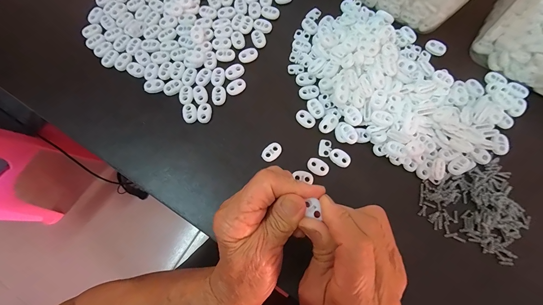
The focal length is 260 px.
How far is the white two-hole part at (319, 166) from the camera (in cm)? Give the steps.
Edge pixels: (307, 161), (328, 172)
Physical size ≈ 2.4 cm
Apparent size = √((328 - 307)² + (172 - 161)²) = 24 px
Distance from the camera = focal length × physical size / apparent size = 260 × 2.4 / 24 = 26.0 cm
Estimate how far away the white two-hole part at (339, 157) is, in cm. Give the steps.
Edge pixels: (330, 151), (349, 164)
Physical size ≈ 2.4 cm
Apparent size = √((349 - 330)² + (164 - 151)²) = 23 px
Distance from the camera = focal length × physical size / apparent size = 260 × 2.4 / 23 = 27.1 cm
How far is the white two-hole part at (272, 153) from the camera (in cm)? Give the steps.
Edge pixels: (263, 159), (280, 144)
Physical size ≈ 2.4 cm
Apparent size = √((280 - 263)² + (159 - 144)²) = 23 px
Distance from the camera = focal length × physical size / apparent size = 260 × 2.4 / 23 = 27.1 cm
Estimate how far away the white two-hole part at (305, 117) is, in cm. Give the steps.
Edge pixels: (297, 111), (313, 126)
Physical size ≈ 2.4 cm
Apparent size = √((313 - 297)² + (126 - 111)²) = 22 px
Distance from the camera = focal length × physical size / apparent size = 260 × 2.4 / 22 = 28.4 cm
